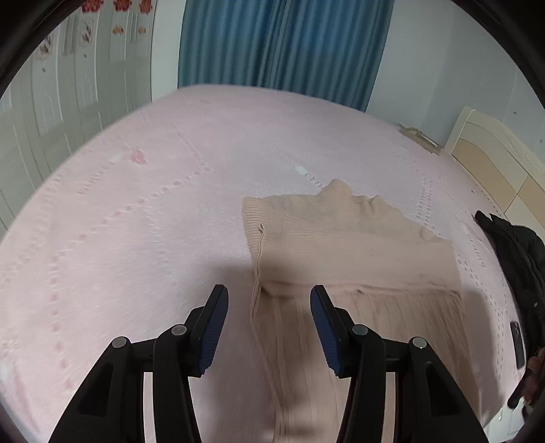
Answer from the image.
Query: Estimate the camera's range to point (281,318).
1: 21 cm
2: 11 cm
Result: 1: 21 cm
Query: Depth to point (151,336), please.
1: 17 cm
2: 9 cm
3: 68 cm
4: 34 cm
Result: 1: 17 cm
Query: Point (311,327) and point (275,371): which one is nearer to the camera?
1: point (275,371)
2: point (311,327)
Result: 1: point (275,371)
Query: distance camera point (96,241)
1: 16 cm
2: 32 cm
3: 23 cm
Result: 3: 23 cm
Query: Measure how far point (281,318) and point (96,241) are from each other.
1: 13 cm
2: 28 cm
Result: 2: 28 cm
